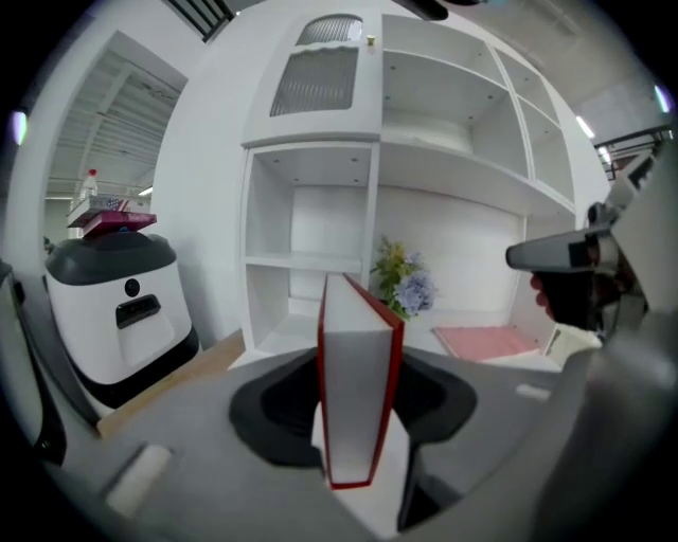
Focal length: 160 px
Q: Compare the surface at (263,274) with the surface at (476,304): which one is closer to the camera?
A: The surface at (263,274).
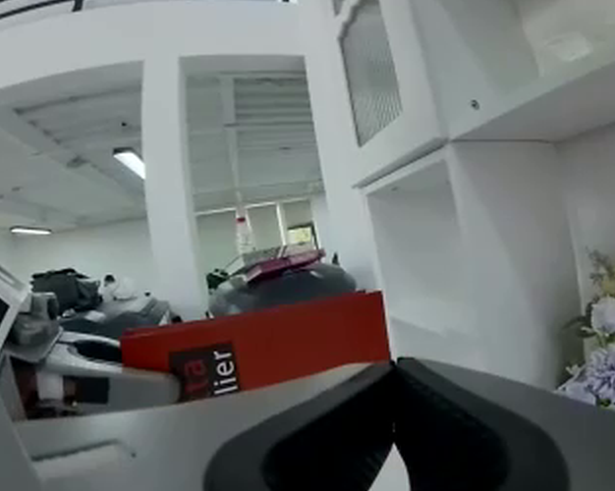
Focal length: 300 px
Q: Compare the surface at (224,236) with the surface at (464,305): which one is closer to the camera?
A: The surface at (464,305).
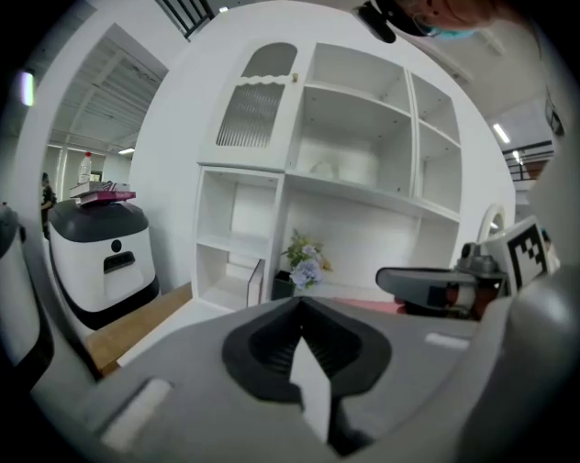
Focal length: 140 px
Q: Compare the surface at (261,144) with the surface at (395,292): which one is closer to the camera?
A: The surface at (395,292).
